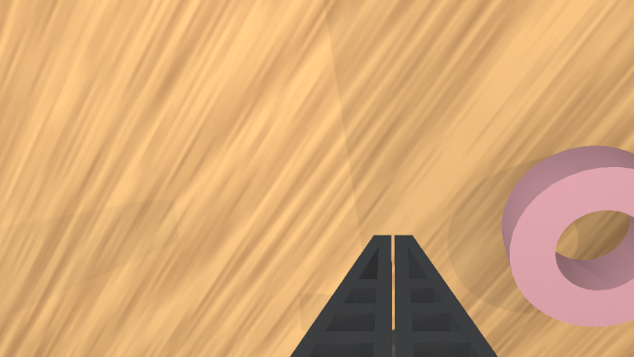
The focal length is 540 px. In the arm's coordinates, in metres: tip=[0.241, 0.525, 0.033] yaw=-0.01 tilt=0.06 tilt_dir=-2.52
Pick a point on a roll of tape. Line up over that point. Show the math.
Roll of tape: pixel (612, 274)
Spot straight below the gripper: (401, 151)
Gap right in the picture ≈ 0.077 m
Gap up in the picture ≈ -0.043 m
Picture right, in the arm's axes = (cos(yaw), sin(yaw)) = (cos(-0.01), sin(-0.01)) = (1.000, -0.010)
Picture up, in the arm's axes = (-sin(yaw), cos(yaw)) = (0.010, 1.000)
Move = gap right × picture right + gap up × picture up = 0.077 × (1.000, -0.010) + (-0.043) × (0.010, 1.000) = (0.077, -0.044) m
Target = tip + move = (0.241, 0.525) + (0.077, -0.044) = (0.318, 0.481) m
Length of the move = √(0.077² + (-0.044)²) = 0.089 m
Lined up before the move (within 0.02 m)? 0.089 ≥ 0.02, so no
